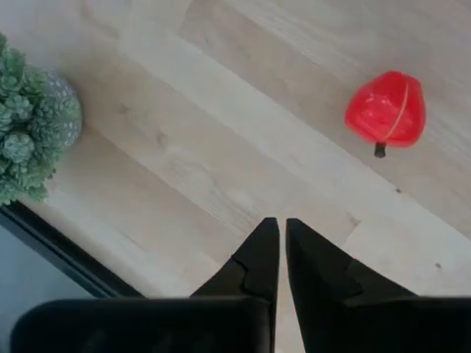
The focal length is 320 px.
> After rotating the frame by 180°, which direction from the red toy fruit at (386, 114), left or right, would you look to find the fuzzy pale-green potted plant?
right
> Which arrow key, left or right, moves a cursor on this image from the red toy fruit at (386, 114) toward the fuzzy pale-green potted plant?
left
